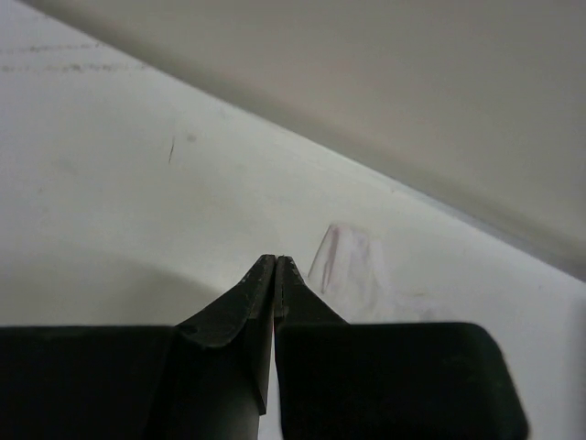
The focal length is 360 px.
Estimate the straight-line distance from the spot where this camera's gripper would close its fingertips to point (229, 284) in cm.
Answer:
15.9

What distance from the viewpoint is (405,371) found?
3.0 cm

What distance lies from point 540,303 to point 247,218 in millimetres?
397

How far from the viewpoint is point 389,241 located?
1.220ft

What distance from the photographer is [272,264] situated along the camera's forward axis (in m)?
0.13

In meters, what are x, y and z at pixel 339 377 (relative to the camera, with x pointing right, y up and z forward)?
(0.004, -0.013, 0.030)

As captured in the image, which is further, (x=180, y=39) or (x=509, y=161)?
(x=509, y=161)

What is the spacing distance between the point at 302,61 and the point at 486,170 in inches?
8.28

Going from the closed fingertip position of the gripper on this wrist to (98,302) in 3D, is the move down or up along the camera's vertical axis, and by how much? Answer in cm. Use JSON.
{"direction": "down", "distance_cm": 4.0}

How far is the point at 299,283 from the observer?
10.9cm

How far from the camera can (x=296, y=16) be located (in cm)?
24.4

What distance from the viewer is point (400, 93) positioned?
11.14 inches

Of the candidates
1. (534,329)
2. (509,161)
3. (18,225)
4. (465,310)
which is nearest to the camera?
(18,225)

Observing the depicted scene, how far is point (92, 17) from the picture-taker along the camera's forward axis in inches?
11.07

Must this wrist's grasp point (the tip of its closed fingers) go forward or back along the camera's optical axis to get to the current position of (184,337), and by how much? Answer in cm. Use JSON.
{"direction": "back", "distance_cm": 11.2}

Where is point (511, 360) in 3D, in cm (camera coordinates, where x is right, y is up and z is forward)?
(26.3, -15.8, 41.2)

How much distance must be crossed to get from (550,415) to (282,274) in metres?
0.49

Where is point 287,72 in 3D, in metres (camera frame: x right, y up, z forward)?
(0.001, 0.122, 0.286)

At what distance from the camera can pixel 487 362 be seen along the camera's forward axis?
31 millimetres

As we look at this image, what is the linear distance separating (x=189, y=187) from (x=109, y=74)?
0.11m

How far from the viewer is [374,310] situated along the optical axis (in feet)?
1.15

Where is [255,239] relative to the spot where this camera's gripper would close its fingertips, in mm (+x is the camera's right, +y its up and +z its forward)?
(-23, 4, 165)

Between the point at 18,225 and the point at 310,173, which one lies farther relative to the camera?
the point at 310,173

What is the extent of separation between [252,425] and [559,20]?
0.28 metres

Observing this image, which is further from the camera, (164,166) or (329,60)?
(164,166)

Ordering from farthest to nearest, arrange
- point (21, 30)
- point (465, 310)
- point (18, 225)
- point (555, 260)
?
1. point (555, 260)
2. point (465, 310)
3. point (21, 30)
4. point (18, 225)

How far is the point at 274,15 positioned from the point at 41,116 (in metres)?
0.19
